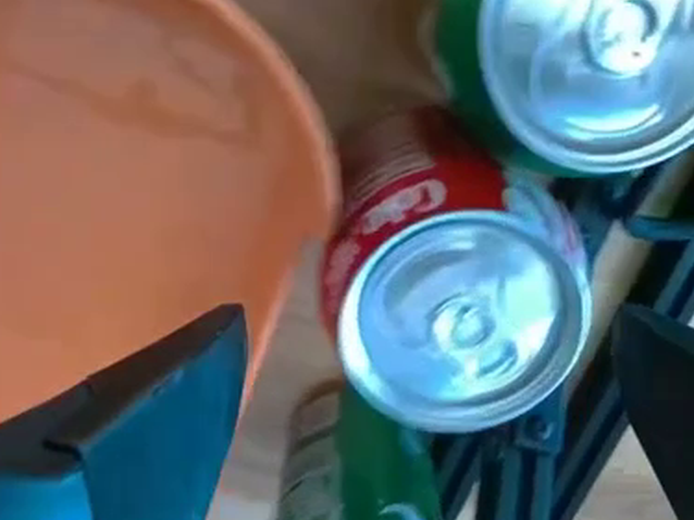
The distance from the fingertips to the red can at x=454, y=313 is 1.1 inches.
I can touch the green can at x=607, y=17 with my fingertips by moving 1.3 inches to the right, 2.1 inches up and 1.0 inches forward.
